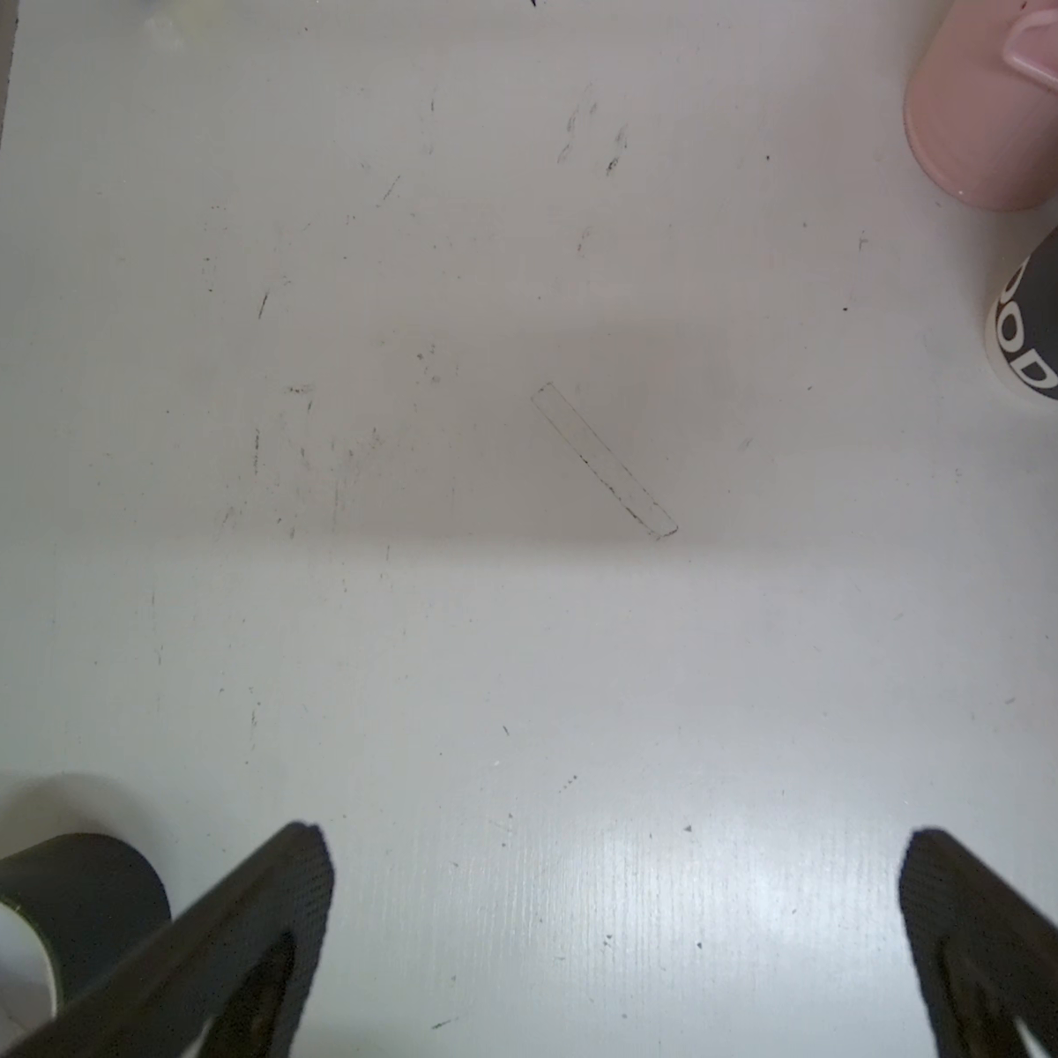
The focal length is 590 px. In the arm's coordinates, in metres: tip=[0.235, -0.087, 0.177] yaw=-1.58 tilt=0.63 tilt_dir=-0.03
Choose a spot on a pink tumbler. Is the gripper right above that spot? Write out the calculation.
Pink tumbler: pixel (1038, 78)
Where the gripper would land: (608, 713)
Gap right in the picture ≈ 0.161 m
Gap up in the picture ≈ 0.225 m
Picture right, in the arm's axes = (cos(yaw), sin(yaw)) = (cos(-1.58), sin(-1.58)) = (-0.009, -1.000)
Picture up, in the arm's axes = (-sin(yaw), cos(yaw)) = (1.000, -0.009)
Move = gap right × picture right + gap up × picture up = 0.161 × (-0.009, -1.000) + 0.225 × (1.000, -0.009) = (0.224, -0.163) m
Goal = tip + move = (0.235, -0.087) + (0.224, -0.163) = (0.459, -0.250) m
Distance to move = √(0.224² + (-0.163)²) = 0.277 m
Lined up (within 0.02 m)? 0.277 ≥ 0.02, so no
